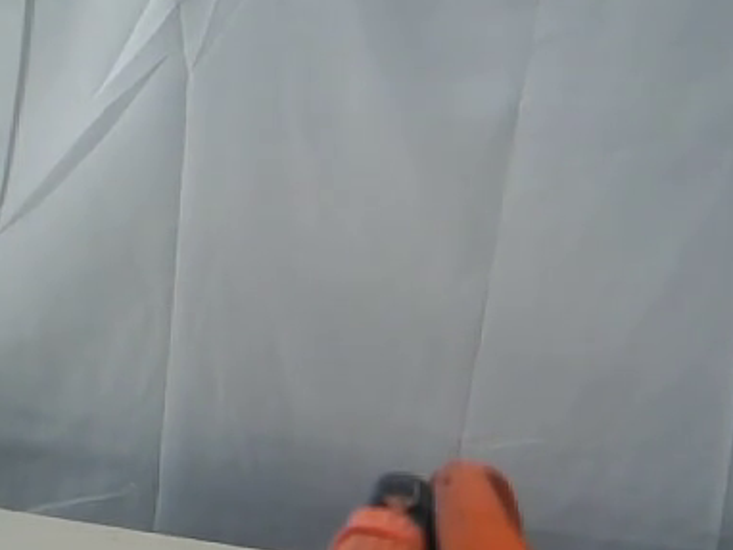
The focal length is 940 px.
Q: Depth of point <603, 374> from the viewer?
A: 72.3 centimetres
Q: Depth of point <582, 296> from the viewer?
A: 70.8 centimetres
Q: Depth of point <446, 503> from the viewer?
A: 10.4 centimetres
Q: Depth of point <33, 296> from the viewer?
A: 78.1 centimetres
